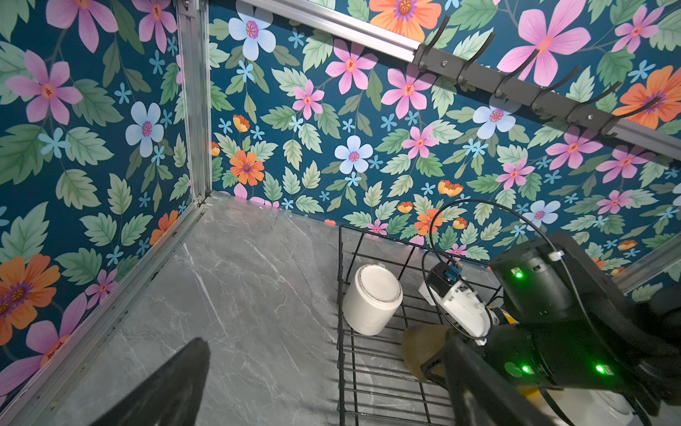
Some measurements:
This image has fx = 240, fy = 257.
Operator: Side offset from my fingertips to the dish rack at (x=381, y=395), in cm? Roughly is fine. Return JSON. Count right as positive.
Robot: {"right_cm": 8}
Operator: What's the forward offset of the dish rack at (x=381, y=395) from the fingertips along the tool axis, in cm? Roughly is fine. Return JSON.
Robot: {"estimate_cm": 14}
